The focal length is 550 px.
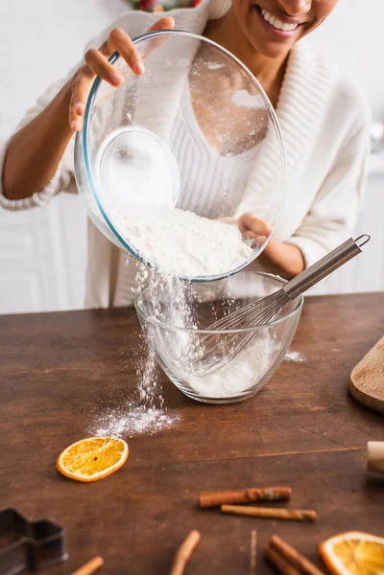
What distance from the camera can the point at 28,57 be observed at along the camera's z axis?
220 centimetres

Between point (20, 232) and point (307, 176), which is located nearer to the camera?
point (307, 176)

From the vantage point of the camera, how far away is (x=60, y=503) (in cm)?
62

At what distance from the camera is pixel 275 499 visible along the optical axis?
0.61m

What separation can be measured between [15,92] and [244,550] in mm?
2132

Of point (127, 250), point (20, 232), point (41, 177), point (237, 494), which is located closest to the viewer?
point (237, 494)

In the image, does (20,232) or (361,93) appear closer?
(361,93)

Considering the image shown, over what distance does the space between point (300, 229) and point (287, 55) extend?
396 millimetres

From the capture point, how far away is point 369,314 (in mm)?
1091

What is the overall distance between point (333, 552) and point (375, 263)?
192 centimetres

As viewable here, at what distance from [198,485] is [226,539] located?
9 cm

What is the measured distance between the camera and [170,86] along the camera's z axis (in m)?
0.89

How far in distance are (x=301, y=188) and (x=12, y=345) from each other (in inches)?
29.0

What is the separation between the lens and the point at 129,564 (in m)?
0.53

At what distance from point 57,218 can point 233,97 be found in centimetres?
133

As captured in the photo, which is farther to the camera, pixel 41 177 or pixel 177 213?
pixel 41 177

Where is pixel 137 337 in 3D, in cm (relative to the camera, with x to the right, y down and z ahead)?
(-10, 9, 101)

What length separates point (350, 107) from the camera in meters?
1.24

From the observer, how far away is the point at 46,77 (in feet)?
7.31

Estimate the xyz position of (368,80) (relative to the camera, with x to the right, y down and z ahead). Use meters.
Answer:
(0.78, -0.91, 2.42)

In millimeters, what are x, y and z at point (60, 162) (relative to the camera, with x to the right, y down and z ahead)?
(-271, -260, 1136)

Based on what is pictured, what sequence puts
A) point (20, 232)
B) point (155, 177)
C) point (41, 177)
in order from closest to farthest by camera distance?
point (155, 177) → point (41, 177) → point (20, 232)

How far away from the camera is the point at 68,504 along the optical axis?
2.02 feet
